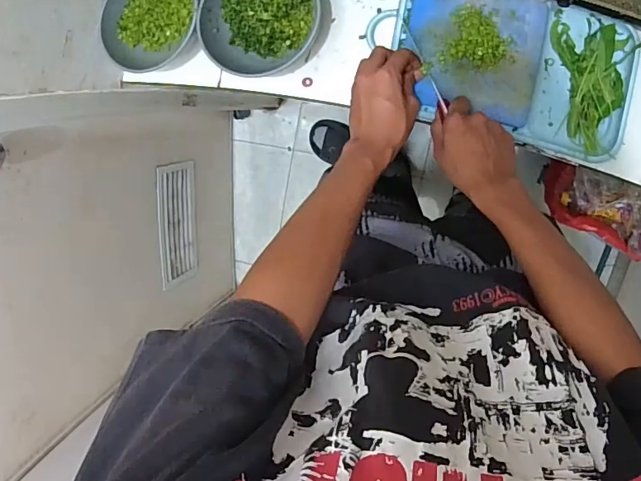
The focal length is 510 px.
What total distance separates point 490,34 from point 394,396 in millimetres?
470

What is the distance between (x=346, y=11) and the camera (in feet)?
2.080

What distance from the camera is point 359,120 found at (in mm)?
547

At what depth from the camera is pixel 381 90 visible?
21.04 inches

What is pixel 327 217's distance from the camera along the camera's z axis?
0.448m

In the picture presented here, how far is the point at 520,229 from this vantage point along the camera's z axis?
0.473m

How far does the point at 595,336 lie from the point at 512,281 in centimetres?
11.1

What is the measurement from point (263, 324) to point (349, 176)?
191 mm

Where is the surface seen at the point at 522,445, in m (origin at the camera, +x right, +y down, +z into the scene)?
(0.126, 0.123, 0.279)

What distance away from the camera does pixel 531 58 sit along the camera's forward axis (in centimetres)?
56.8

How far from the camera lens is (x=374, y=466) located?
24.9 centimetres

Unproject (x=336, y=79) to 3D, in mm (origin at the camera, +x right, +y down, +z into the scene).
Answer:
(19, -216, 653)

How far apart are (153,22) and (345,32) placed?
0.272m

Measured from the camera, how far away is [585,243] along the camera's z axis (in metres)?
1.353

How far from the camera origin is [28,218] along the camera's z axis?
79.2 cm

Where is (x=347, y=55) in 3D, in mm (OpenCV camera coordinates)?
(32, -246, 643)

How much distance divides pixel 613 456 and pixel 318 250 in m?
0.276

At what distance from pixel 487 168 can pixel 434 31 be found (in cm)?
20.2
